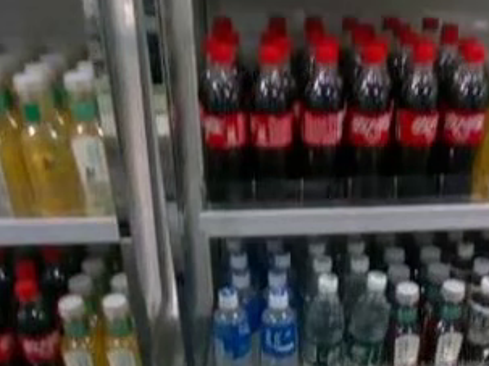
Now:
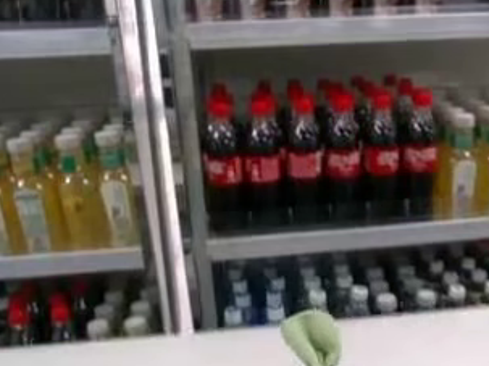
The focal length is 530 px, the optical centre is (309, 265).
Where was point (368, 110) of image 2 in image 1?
[403, 61]
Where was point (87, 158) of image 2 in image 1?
[57, 106]
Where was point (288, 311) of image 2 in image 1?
[293, 298]
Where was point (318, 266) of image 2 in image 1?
[330, 243]
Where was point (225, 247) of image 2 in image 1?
[222, 221]
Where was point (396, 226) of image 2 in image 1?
[425, 207]
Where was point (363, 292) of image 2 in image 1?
[381, 281]
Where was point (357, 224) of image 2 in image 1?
[380, 203]
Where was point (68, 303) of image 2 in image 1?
[38, 274]
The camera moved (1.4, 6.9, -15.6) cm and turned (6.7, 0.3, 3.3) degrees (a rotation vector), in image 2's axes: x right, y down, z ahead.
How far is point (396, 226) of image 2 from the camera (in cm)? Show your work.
Match in image 1: (425, 207)
Lens distortion: small
With the camera's turn undone = (425, 207) rotated by (-6.7, -0.3, -3.3) degrees = (420, 263)
Parallax in y = 263 - 226 = 37 px
Pixels from centre = 263 - 265 = -2 px
Depth = (focal length · move down - pixels from centre · move ahead) / parallax = (530 · 6.9 - (-2) · (-15.6)) / 37 = (3657 - 31.2) / 37 = 3625.8 / 37 = 98.0 cm
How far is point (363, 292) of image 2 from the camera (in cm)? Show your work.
Match in image 1: (381, 281)
Lens distortion: small
With the camera's turn undone = (381, 281) rotated by (-6.7, -0.3, -3.3) degrees = (381, 339)
Parallax in y = 339 - 292 = 47 px
Pixels from centre = 339 - 265 = 74 px
Depth = (focal length · move down - pixels from centre · move ahead) / parallax = (530 · 6.9 - 74 · (-15.6)) / 47 = (3657 - (-1154.4)) / 47 = 4811.4 / 47 = 102.4 cm
